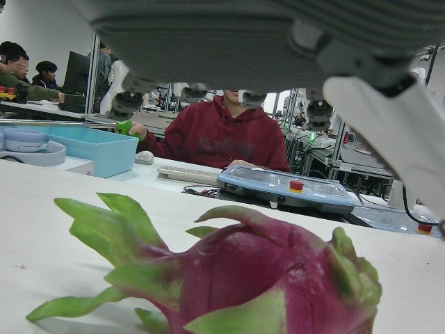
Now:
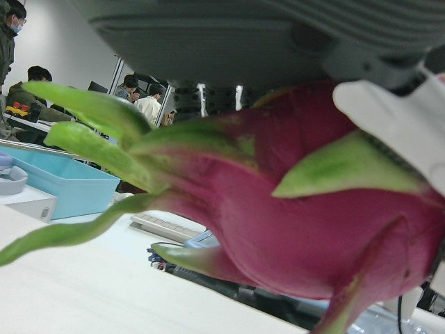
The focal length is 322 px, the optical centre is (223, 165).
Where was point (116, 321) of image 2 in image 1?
hidden
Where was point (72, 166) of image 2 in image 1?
[91, 134]
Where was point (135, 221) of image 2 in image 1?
[161, 172]
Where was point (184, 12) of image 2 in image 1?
on the gripper
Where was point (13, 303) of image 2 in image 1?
hidden
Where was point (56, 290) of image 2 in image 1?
hidden
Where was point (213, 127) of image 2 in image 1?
moved
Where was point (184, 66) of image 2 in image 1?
on the gripper
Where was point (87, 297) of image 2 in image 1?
[167, 220]
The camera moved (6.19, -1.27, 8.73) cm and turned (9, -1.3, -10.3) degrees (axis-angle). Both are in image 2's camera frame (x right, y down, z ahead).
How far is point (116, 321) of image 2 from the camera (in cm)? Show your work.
Same point in image 1: hidden, so can't triangulate
Depth ~ 33.2 cm
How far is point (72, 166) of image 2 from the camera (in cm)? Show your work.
Same point in image 1: (91, 134)
Lens distortion: small
Without the rotation = (91, 134) rotated by (-9, 1.3, 10.3) degrees = (104, 162)
Shift in x = 104 - 72 = 32 px
Pixels from centre = 104 - 223 = -119 px
Depth = (focal length * move right - pixels from centre * move ahead) / shift = (322 * 6.19 - (-119) * 8.73) / 32 = (1993.18 - (-1038.87)) / 32 = 3032.05 / 32 = 94.8 cm
